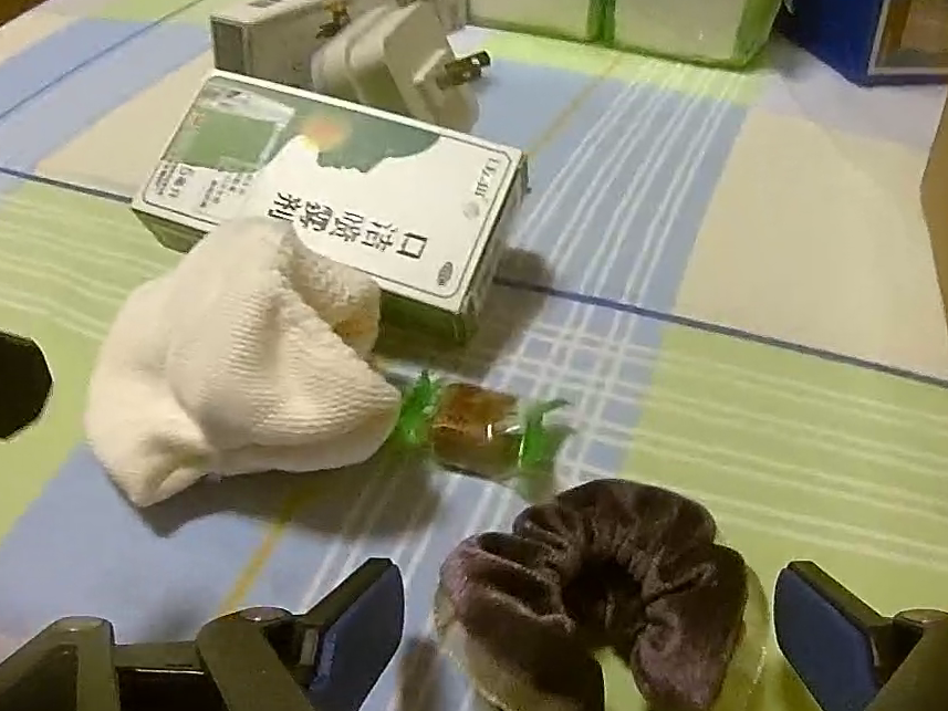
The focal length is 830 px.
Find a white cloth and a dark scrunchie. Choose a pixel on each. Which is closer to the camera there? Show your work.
White cloth: at (230, 363), depth ~ 17.1 cm
Dark scrunchie: at (629, 567), depth ~ 14.1 cm
Compare the depths: 14.1 < 17.1
Answer: dark scrunchie
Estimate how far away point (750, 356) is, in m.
0.26
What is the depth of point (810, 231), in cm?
31.3
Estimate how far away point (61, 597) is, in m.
0.17
